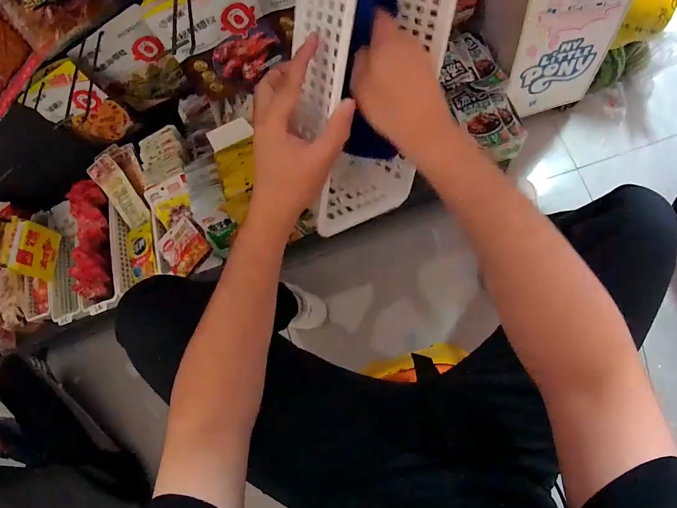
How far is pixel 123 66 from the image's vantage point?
56.6 centimetres

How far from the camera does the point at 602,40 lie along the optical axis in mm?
558

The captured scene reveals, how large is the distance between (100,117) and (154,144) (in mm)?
134

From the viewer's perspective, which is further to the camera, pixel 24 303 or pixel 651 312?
pixel 24 303

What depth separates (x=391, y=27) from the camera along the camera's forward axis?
282 millimetres

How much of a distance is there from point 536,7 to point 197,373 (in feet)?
2.201

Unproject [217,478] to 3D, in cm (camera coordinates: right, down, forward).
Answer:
(-10.3, 19.3, 27.4)

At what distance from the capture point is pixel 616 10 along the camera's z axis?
463mm

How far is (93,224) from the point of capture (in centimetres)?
72.9

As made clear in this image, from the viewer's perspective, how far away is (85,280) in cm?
70.8

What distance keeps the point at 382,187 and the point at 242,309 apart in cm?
20.4

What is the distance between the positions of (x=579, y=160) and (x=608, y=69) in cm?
27.3

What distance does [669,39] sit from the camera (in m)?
0.568

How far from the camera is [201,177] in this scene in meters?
0.650

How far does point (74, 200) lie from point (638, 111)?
5.034 feet

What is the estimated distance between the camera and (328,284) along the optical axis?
1.041 m

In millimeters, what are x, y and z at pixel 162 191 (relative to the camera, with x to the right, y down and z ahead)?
(-347, -124, 688)

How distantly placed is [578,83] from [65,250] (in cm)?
136.4

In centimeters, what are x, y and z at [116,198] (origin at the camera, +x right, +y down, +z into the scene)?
(-50.4, -12.6, 75.4)
